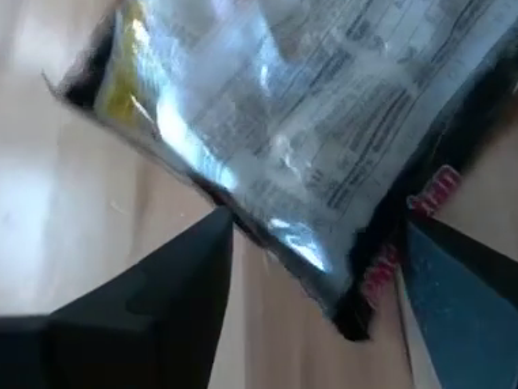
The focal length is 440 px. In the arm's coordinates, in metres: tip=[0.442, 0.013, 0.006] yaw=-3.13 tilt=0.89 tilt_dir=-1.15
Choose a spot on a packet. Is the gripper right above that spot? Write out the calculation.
Packet: at (316, 51)
Going straight down, the gripper lands at: (322, 231)
Offset right in the image ≈ 0.008 m
Offset up in the image ≈ 0.038 m
Image right, in the arm's axes = (cos(yaw), sin(yaw)) = (cos(-3.13), sin(-3.13)) = (-1.000, -0.012)
Image up, in the arm's axes = (-sin(yaw), cos(yaw)) = (0.012, -1.000)
Move = offset right × image right + offset up × image up = 0.008 × (-1.000, -0.012) + 0.038 × (0.012, -1.000) = (-0.008, -0.038) m
New position = tip + move = (0.442, 0.013) + (-0.008, -0.038) = (0.434, -0.025) m
Length of the move = √((-0.008)² + (-0.038)²) = 0.039 m
Lined up (within 0.02 m)? 0.039 ≥ 0.02, so no
